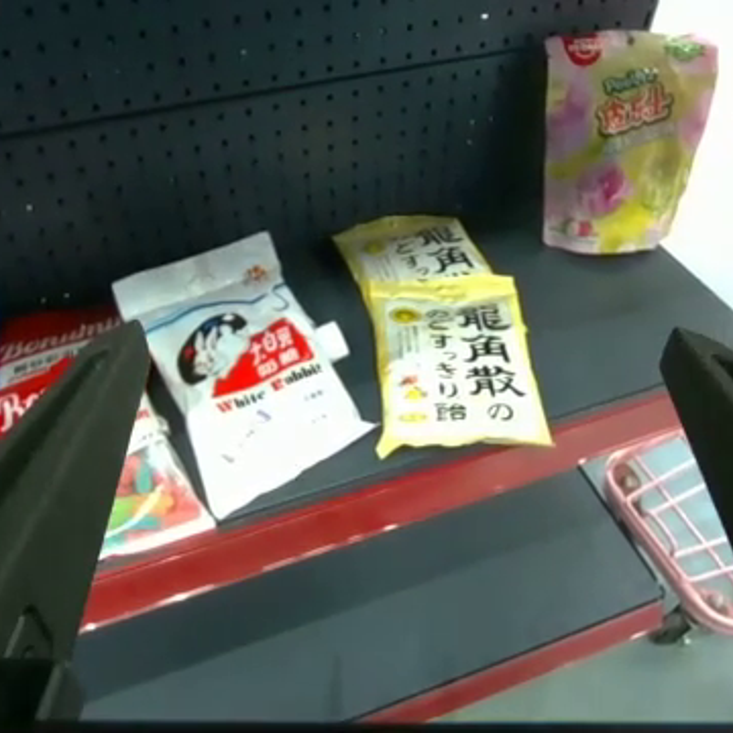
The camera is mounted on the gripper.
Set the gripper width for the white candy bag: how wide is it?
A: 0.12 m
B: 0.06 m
A
